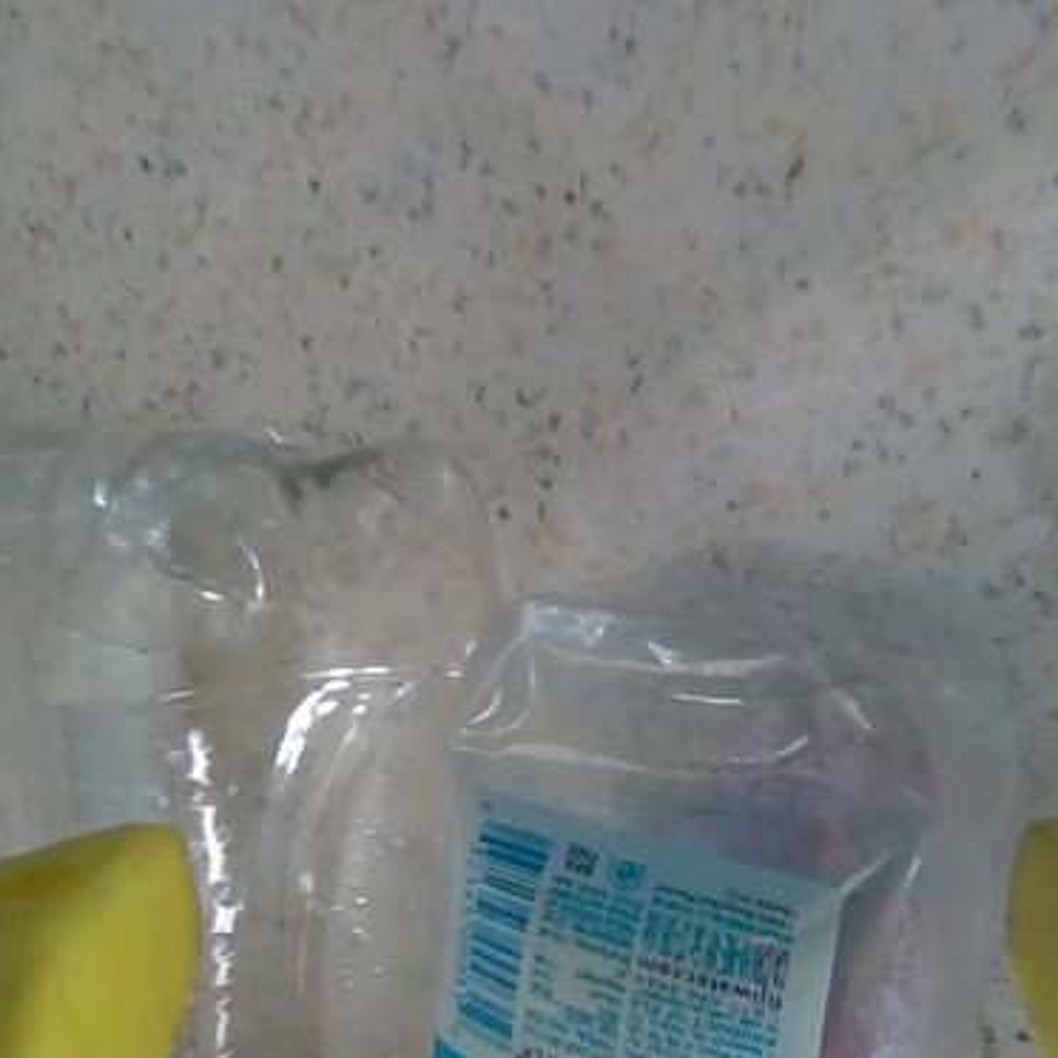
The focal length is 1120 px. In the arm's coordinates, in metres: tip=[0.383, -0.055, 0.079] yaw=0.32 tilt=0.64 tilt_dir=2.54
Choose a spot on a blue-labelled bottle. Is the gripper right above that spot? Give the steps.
Blue-labelled bottle: at (624, 937)
Where the gripper would land: (670, 827)
Error right in the picture ≈ -0.004 m
Error up in the picture ≈ -0.010 m
Picture right, in the arm's axes = (cos(yaw), sin(yaw)) = (cos(0.32), sin(0.32)) = (0.949, 0.315)
Picture up, in the arm's axes = (-sin(yaw), cos(yaw)) = (-0.315, 0.949)
Move = error right · picture right + error up · picture up = -0.004 · (0.949, 0.315) + (-0.010) · (-0.315, 0.949) = (-0.001, -0.011) m
New position = tip + move = (0.383, -0.055) + (-0.001, -0.011) = (0.382, -0.066) m
Distance to move = √((-0.001)² + (-0.011)²) = 0.011 m
Lined up (within 0.02 m)? 0.011 < 0.02, so yes
